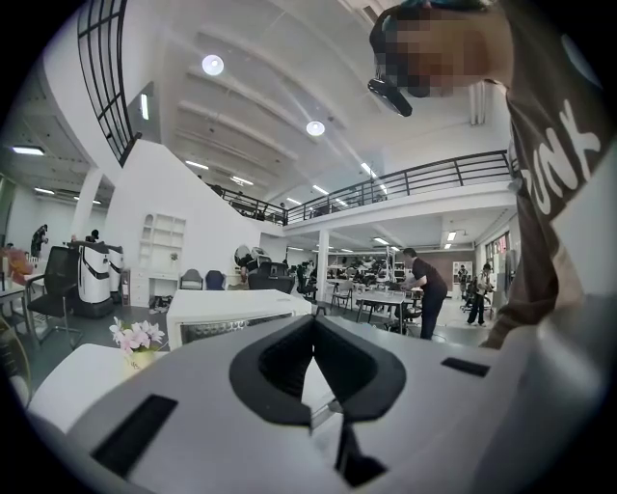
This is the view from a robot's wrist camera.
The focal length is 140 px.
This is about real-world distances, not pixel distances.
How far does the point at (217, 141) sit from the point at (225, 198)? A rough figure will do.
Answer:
2.9 m.
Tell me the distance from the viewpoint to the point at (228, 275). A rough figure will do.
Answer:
3.6 m.
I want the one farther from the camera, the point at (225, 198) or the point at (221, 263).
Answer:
The point at (225, 198).
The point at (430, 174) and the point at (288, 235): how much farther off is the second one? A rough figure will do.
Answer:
3.5 m.
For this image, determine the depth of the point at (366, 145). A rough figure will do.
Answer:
4.7 m.
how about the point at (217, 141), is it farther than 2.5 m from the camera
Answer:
Yes.
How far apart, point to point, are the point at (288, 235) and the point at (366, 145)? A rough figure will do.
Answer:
4.9 m.
